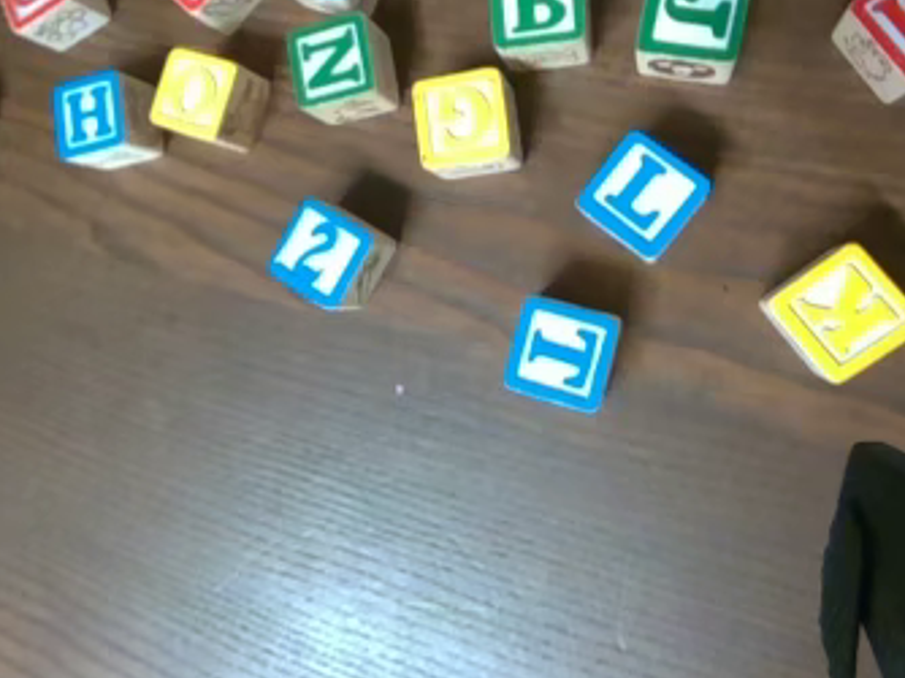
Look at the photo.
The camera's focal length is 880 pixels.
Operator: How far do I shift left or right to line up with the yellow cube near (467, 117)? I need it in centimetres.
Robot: For the yellow cube near (467, 117): 3.4 centimetres to the right.
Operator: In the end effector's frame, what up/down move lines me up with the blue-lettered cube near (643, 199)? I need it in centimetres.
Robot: The up/down move of the end effector in its own frame that lines it up with the blue-lettered cube near (643, 199) is 3.4 centimetres down.
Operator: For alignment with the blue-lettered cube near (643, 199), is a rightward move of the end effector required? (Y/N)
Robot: Y
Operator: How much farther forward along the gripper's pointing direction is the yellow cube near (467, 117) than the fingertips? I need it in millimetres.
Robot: 207 millimetres or so.
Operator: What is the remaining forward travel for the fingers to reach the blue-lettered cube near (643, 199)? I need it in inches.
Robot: Approximately 7.0 inches.
